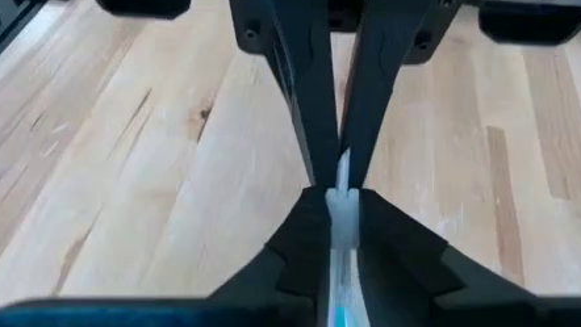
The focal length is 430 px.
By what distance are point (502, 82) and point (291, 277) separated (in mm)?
369

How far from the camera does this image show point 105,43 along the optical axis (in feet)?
1.188

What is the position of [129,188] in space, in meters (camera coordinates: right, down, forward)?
(-0.108, 0.016, 0.289)

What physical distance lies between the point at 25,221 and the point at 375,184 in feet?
0.754

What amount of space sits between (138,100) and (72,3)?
0.460 ft

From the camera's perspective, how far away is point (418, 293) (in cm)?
6.4

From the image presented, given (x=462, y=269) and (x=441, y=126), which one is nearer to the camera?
(x=462, y=269)

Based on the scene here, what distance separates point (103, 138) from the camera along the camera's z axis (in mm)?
310

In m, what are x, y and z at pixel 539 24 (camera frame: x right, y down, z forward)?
(0.099, -0.056, 0.163)

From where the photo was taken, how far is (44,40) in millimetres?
360

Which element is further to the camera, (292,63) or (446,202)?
(446,202)

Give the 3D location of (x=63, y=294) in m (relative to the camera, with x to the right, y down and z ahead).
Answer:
(-0.129, 0.075, 0.250)

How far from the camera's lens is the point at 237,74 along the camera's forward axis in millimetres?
352

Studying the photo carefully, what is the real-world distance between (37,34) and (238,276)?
0.385 m

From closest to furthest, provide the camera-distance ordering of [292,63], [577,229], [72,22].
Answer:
[292,63] < [577,229] < [72,22]

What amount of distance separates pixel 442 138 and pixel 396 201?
7.2cm

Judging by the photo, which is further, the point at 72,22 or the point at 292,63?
the point at 72,22

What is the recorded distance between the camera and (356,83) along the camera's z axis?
116 mm

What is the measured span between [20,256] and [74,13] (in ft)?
0.746

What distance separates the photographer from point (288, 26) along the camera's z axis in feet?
0.387

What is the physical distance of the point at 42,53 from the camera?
35.2 centimetres

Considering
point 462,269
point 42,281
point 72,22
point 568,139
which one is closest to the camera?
point 462,269

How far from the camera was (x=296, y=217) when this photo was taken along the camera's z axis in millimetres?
87
